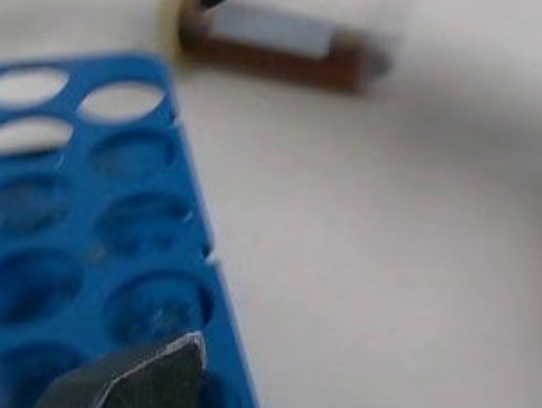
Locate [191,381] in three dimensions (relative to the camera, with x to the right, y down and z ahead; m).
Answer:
(-0.011, 0.024, 0.098)

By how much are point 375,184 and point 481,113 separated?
78 mm

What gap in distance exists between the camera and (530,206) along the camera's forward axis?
0.28m

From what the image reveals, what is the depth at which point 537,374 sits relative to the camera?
0.21 m

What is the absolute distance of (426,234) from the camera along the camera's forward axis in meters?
0.27

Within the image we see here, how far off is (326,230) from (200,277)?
0.283ft

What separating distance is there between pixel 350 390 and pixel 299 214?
0.287 feet

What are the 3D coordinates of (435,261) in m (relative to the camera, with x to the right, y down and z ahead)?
(0.060, 0.021, 0.258)

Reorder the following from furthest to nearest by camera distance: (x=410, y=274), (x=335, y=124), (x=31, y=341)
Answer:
(x=335, y=124) → (x=410, y=274) → (x=31, y=341)

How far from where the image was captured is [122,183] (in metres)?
0.23

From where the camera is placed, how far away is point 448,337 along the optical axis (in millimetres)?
228

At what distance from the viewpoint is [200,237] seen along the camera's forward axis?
21.2 centimetres

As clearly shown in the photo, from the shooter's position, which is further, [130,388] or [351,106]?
[351,106]

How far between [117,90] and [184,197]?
0.10 m

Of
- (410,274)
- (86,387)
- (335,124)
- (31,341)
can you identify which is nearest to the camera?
(86,387)

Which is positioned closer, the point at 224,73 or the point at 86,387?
the point at 86,387

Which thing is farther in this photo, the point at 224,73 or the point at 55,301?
the point at 224,73

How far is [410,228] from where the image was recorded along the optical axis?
0.27 m

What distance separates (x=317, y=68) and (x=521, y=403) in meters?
0.20

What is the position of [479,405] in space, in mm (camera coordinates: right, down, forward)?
(63, 61, 207)

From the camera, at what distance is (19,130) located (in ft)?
0.91

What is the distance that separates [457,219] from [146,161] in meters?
0.12

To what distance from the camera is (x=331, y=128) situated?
0.33m
